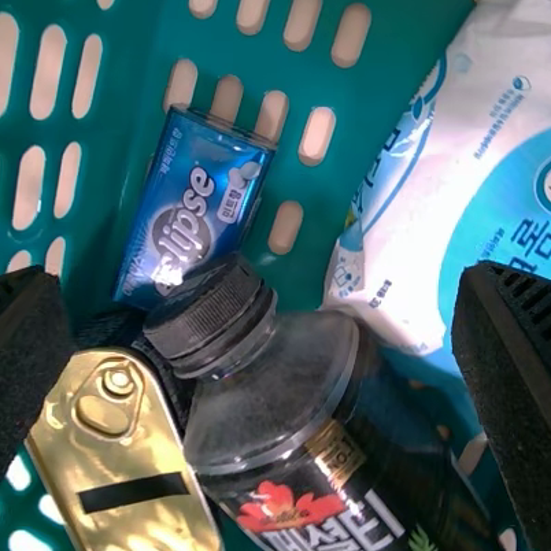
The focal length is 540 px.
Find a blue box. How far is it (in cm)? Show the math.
Pixel: (191, 206)
Edge pixels: (139, 201), (244, 233)
Apparent size = √((244 - 139)² + (233 - 201)²) = 110 px
Real size ≈ 3.8 cm
Depth = focal length · real size / apparent size = 540 · 3.8 / 110 = 18.7 cm
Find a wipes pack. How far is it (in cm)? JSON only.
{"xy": [532, 159], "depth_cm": 15.8}
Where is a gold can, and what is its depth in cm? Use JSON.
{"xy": [128, 462], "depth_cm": 18.6}
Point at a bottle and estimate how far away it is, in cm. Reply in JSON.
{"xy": [306, 439], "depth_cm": 14.9}
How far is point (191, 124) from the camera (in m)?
0.176
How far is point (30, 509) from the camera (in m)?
0.208
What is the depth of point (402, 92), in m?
0.190
